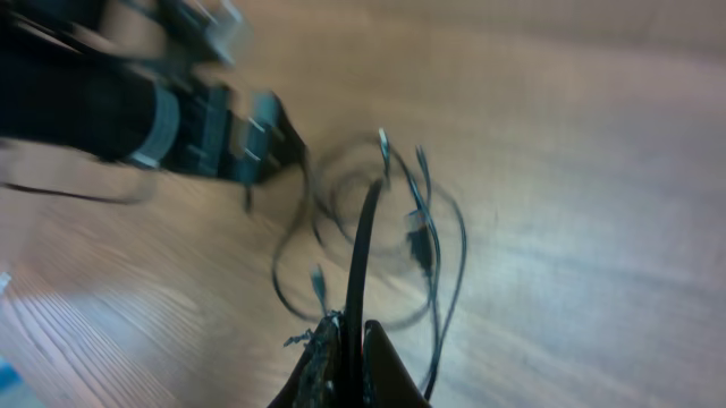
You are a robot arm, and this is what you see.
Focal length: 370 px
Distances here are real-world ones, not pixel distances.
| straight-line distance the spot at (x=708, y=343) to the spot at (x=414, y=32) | 51.5 cm. |
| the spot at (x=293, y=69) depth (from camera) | 63.0 cm. |
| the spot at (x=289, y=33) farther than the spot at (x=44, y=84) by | 47.5 cm. |
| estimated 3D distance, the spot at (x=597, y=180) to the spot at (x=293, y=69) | 48.5 cm. |
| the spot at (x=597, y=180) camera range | 41.9 cm. |
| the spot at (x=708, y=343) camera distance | 34.6 cm. |
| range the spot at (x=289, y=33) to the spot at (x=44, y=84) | 53.5 cm. |
